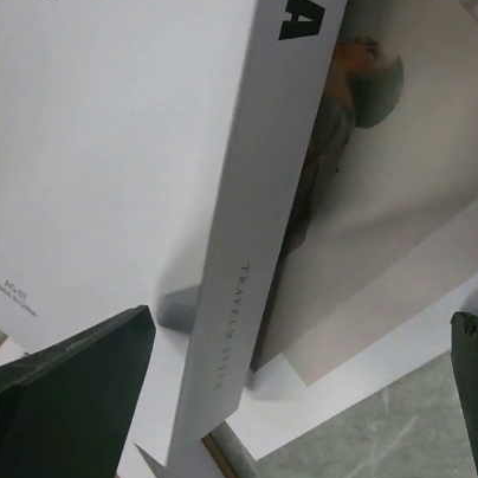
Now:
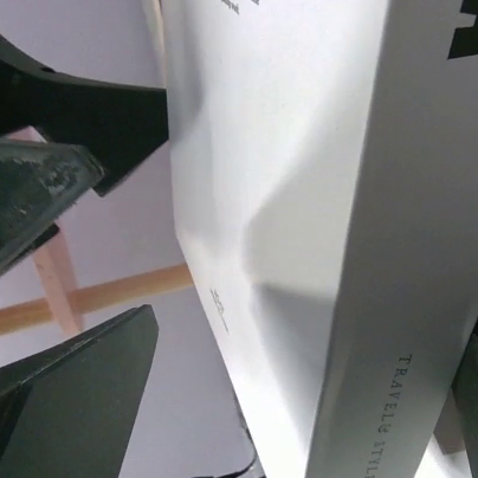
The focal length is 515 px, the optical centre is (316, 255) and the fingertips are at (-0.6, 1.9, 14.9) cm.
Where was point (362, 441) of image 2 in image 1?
[216, 349]
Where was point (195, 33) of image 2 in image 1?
out of view
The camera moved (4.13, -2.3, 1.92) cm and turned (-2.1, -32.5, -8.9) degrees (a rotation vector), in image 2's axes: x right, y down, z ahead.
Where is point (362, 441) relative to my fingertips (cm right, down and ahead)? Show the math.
Same point in image 1: (216, 349)
Lens distortion: small
Corrected for the turn = (216, 349) rotated by (2.1, 32.5, 8.9) degrees = (504, 340)
Disparity in x = 504 − 362 = 142 px
Pixels from centre = 504 − 316 = 188 px
Depth = (focal length × move right − pixels from centre × move ahead) ÷ disparity = (515 × 4.13 − 188 × 1.92) ÷ 142 = (2126.95 − 360.96) ÷ 142 = 1765.99 ÷ 142 = 12.4 cm
Right of the camera = (x − centre x) × depth ÷ focal length = (362 − 316) × 12.4 ÷ 515 = 1.1 cm
Down from the camera = (y − centre y) × depth ÷ focal length = (441 − 255) × 12.4 ÷ 515 = 4.5 cm
Offset = (right, down, depth) − fingertips = (1.1, 4.5, 12.4) − (-0.6, 1.9, 14.9) = (1.7, 2.6, -2.5) cm
If I closed now, would that point be between the fingertips? maybe
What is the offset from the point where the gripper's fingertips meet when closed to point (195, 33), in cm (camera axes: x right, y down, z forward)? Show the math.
Same point in image 1: out of view, so can't triangulate
Depth ≈ 16.4 cm
Right of the camera = (x − centre x) × depth ÷ focal length = (195 − 316) × 16.4 ÷ 515 = -3.9 cm
Down from the camera = (y − centre y) × depth ÷ focal length = (33 − 255) × 16.4 ÷ 515 = -7.1 cm
Offset = (right, down, depth) − fingertips = (-3.9, -7.1, 16.4) − (-0.6, 1.9, 14.9) = (-3.3, -9.0, 1.5) cm
If I closed now, would that point be between the fingertips? no
